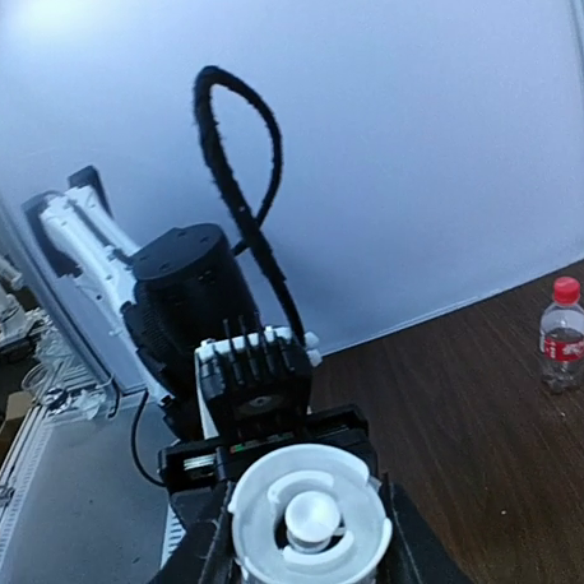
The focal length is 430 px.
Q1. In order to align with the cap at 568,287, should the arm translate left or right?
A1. Right.

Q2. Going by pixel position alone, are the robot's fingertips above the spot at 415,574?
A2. Yes.

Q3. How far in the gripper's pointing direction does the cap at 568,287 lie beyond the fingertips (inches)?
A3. 12.4 inches.

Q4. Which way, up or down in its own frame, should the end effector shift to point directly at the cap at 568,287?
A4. Down.

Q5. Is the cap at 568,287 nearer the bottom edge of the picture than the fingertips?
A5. No.

